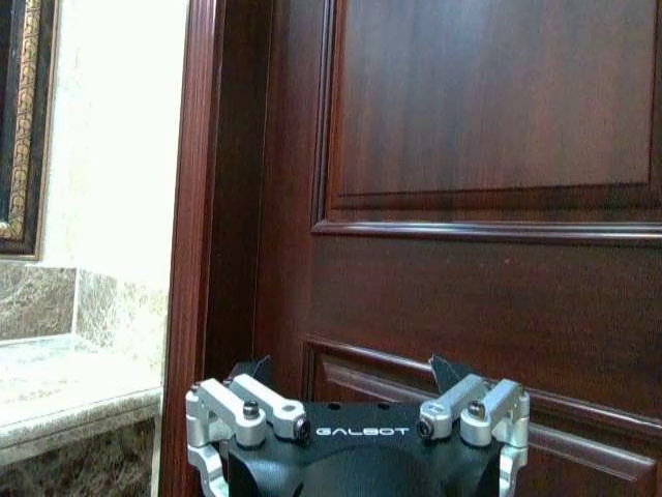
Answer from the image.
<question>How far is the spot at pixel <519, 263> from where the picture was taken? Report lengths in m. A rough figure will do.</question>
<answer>0.39 metres</answer>
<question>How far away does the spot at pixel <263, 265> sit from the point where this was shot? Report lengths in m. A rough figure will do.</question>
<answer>0.61 metres</answer>
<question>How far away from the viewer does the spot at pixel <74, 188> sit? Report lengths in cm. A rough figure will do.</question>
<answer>77 centimetres</answer>
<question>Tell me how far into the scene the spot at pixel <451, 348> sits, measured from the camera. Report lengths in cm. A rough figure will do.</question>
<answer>42 centimetres</answer>
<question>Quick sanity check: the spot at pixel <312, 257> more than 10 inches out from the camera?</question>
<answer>yes</answer>
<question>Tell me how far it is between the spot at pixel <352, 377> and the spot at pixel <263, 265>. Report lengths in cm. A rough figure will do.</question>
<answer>22 centimetres</answer>
